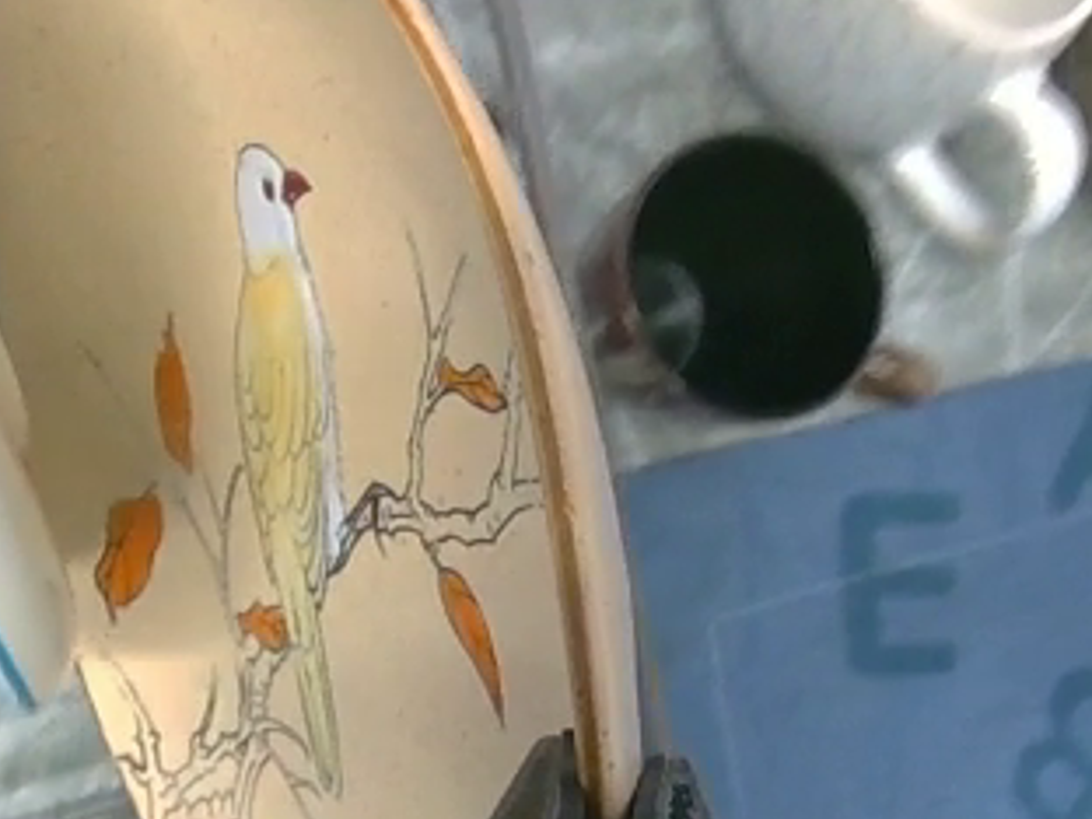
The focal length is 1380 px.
- To get rid of the part of the tan plate near column 323, row 474 with a single half-width crop, which side should I cut away, right or left?
= left
- If you cut the picture in two and binned the half with the dark mug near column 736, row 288, which half, right or left, did you bin?
= right
- Would rotating the camera to the left push the dark mug further from the centre of view?
= yes
